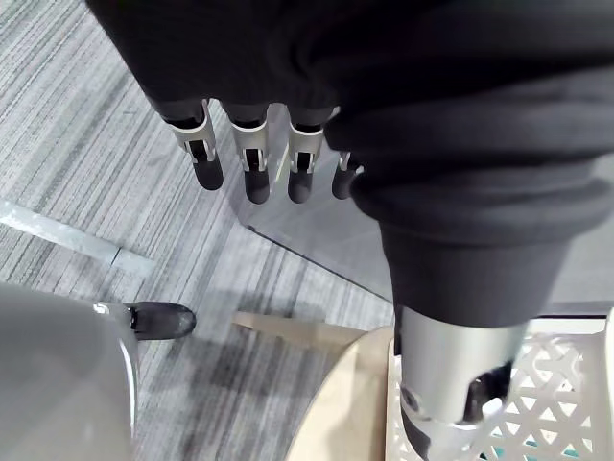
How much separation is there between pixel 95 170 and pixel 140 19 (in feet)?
1.992

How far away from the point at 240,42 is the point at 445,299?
0.070 m

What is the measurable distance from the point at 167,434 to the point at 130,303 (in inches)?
9.45

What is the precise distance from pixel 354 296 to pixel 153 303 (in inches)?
17.86

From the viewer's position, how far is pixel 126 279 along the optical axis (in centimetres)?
52.6

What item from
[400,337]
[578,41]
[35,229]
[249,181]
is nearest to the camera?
[578,41]

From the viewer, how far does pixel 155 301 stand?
542 millimetres

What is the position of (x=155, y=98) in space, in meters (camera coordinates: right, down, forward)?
(-0.050, -0.044, 0.091)

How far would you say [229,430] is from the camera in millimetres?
564

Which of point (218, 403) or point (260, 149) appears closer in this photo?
point (260, 149)

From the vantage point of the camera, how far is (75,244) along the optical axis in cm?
50.5

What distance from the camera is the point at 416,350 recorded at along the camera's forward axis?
0.233 ft

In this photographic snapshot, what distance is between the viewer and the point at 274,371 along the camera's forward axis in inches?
24.52

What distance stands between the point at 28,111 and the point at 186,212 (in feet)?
1.020

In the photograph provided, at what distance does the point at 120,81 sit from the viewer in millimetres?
586

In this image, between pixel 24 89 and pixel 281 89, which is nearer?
pixel 281 89

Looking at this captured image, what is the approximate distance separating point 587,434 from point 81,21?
91.1 cm

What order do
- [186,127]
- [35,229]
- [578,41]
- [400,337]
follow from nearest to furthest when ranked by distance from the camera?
1. [578,41]
2. [400,337]
3. [186,127]
4. [35,229]

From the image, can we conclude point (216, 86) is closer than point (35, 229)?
Yes

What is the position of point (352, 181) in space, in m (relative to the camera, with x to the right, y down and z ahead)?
(0.009, -0.014, 0.069)

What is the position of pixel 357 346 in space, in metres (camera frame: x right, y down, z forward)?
(0.038, 0.094, 0.258)

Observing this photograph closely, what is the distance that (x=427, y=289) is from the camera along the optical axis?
0.063 meters

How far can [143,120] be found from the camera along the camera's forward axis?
0.590m
